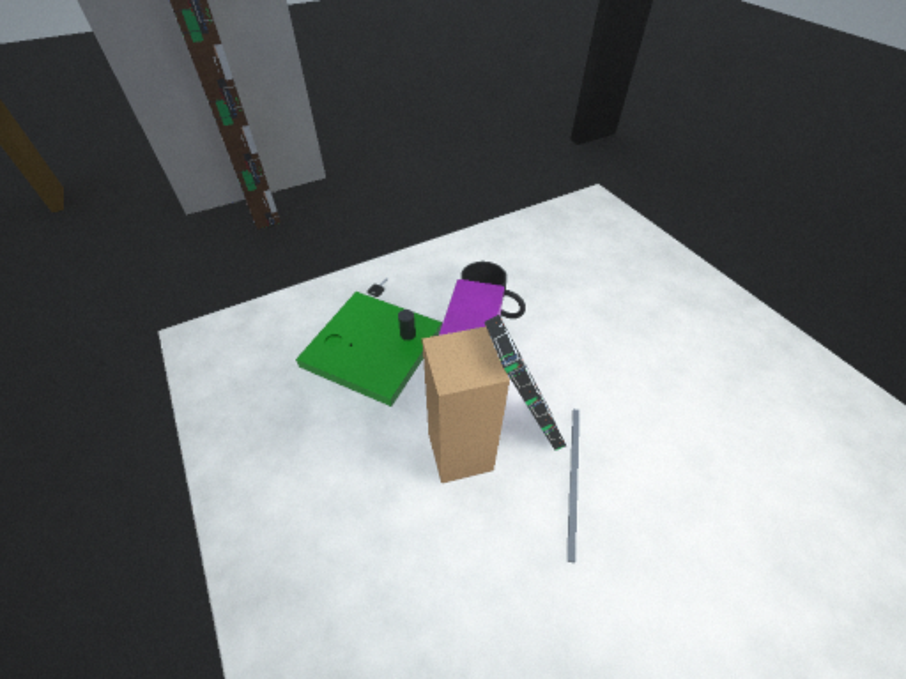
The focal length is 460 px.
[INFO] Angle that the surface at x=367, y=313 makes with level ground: 0 degrees
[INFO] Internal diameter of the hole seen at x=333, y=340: 27 mm
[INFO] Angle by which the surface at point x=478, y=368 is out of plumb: 90 degrees
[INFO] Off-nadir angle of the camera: 40 degrees
